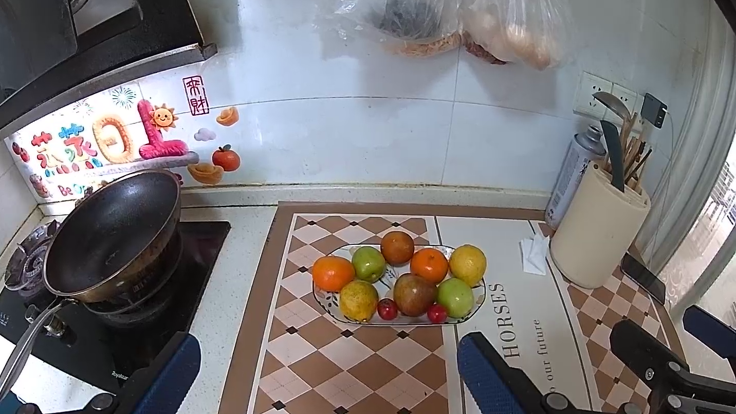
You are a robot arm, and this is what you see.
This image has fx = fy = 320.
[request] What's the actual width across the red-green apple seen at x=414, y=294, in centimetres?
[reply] About 5.9 cm.
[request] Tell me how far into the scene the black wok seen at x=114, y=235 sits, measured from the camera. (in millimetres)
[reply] About 536 mm.
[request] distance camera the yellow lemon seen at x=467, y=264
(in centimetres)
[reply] About 44.1 cm.
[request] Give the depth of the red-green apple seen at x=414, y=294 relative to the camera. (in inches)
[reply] About 16.6 in.
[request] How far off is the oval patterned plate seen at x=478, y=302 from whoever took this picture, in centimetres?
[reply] About 44.1 cm.
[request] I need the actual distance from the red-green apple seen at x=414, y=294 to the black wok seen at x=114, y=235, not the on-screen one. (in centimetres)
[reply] About 57.0 cm.
